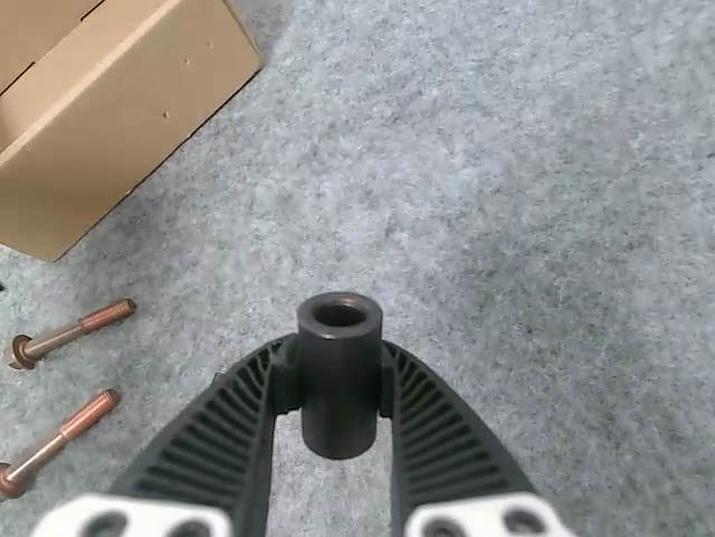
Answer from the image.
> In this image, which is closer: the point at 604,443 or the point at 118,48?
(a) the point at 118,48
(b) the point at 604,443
(b)
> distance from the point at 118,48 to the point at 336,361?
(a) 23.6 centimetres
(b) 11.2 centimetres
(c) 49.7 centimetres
(a)
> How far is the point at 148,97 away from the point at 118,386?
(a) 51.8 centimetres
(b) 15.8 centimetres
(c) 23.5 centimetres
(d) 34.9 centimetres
(b)
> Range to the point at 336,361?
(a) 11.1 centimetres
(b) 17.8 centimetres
(a)
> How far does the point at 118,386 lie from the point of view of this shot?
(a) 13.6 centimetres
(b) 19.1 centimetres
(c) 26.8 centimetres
(c)
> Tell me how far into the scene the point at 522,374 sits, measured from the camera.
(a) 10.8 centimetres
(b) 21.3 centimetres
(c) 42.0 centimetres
(b)
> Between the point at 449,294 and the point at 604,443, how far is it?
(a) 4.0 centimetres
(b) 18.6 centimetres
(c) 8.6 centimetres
(c)
